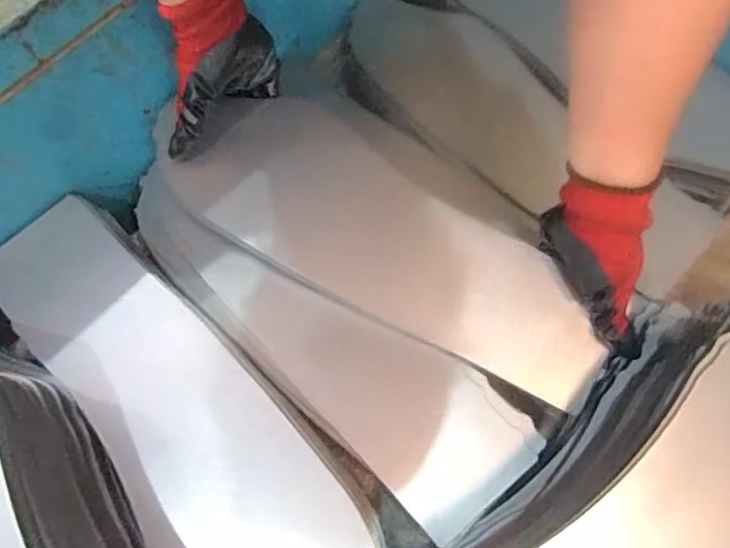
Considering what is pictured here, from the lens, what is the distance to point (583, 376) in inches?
18.50

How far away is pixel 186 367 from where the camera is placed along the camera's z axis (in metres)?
0.46

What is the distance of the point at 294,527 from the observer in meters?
0.41

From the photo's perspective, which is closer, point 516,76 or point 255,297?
point 255,297

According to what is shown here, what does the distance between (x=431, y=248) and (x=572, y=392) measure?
168mm

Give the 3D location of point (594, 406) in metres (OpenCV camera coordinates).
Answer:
(0.196, 0.115, 0.489)

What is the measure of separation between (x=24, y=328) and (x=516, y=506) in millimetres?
436

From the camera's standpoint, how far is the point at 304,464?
436 mm

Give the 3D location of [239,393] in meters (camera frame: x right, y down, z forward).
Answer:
(-0.105, 0.100, 0.456)

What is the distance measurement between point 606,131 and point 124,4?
0.36m

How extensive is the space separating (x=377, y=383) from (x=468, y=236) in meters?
0.15

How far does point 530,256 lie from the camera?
0.50 meters

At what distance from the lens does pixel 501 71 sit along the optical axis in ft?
2.06

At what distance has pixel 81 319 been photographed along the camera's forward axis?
46.6 centimetres

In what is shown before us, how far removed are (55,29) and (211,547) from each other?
39.4 cm

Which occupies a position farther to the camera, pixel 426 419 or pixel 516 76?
pixel 516 76

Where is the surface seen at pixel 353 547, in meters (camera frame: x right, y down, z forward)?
(-0.009, 0.202, 0.407)

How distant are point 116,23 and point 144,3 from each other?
2.8cm

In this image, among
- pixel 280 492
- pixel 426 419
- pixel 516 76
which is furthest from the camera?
pixel 516 76

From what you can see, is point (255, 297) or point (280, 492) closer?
point (280, 492)

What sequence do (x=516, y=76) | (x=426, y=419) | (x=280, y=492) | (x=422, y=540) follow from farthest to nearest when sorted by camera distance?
(x=516, y=76), (x=422, y=540), (x=426, y=419), (x=280, y=492)

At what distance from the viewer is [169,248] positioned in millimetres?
531

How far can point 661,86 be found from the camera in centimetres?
34.8
